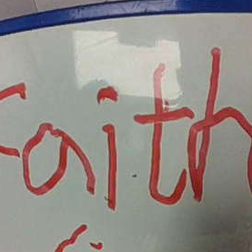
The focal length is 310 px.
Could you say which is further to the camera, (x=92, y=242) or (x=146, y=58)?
(x=92, y=242)

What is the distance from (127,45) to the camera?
99 mm

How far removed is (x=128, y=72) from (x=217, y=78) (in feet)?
0.094

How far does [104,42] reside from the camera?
0.331 feet

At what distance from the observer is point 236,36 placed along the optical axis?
0.296ft

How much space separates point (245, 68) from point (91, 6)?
0.053 metres

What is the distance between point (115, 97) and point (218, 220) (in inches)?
2.25

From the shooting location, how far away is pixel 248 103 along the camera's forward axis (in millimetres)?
94

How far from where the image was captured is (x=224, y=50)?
0.092 metres

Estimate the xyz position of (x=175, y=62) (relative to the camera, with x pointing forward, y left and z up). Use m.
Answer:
(0.097, -0.015, 0.020)

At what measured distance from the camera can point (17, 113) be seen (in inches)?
4.53

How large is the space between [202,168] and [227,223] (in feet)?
0.077

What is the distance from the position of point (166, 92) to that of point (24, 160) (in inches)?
2.44

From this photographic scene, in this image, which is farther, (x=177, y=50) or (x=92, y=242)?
(x=92, y=242)

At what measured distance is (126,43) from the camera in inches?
3.91

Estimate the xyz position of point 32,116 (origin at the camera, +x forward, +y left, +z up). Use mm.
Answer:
(114, 35, 4)

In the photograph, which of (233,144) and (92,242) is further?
(92,242)

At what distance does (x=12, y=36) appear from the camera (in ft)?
0.354

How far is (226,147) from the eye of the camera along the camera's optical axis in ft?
0.326

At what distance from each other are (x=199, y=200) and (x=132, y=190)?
2.4cm

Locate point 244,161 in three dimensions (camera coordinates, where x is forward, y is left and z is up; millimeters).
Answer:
(99, -39, -11)
